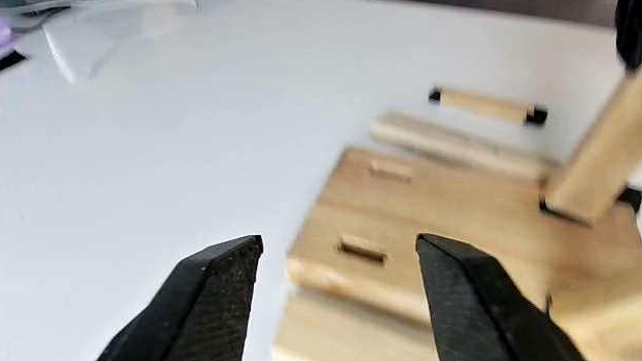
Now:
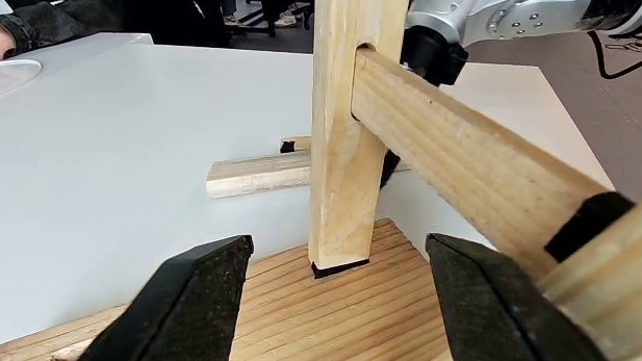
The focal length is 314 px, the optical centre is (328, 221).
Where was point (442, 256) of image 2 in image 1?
on the gripper
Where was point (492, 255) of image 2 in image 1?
on the gripper
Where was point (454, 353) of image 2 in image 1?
on the gripper
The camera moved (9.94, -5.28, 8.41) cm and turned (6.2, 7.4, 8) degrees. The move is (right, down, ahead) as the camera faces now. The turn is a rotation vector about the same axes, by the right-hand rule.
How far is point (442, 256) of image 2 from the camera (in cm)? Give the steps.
Match in image 1: it moves with the camera, so can't triangulate
Estimated depth ≈ 8.6 cm
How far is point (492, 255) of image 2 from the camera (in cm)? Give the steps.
Match in image 1: it moves with the camera, so can't triangulate
Estimated depth ≈ 7.3 cm
